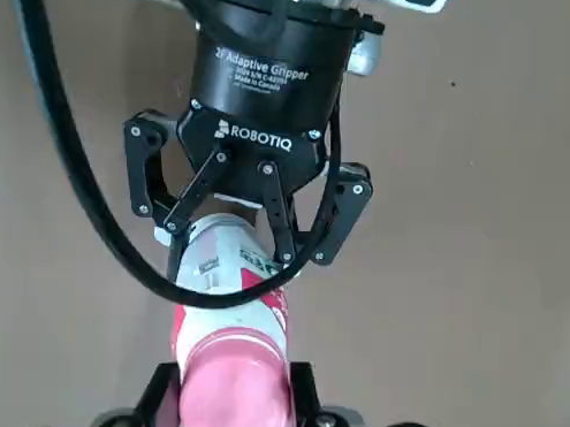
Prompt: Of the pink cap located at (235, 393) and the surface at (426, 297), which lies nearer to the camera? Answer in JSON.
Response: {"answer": "pink cap located at (235, 393)"}

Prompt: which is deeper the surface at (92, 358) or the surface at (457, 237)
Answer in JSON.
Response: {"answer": "surface at (457, 237)"}

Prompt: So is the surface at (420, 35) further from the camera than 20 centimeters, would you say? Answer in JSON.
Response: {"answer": true}

